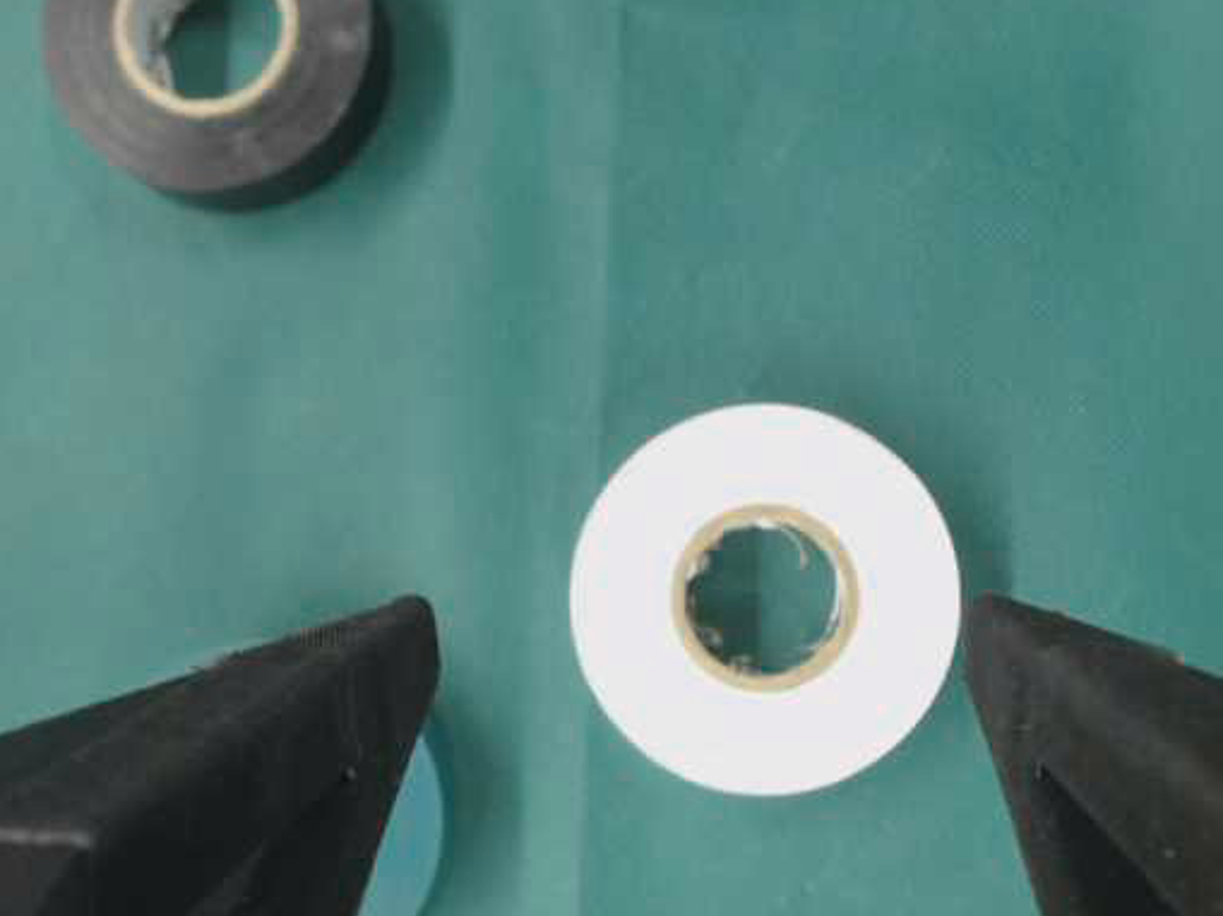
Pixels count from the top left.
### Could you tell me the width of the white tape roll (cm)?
7.5

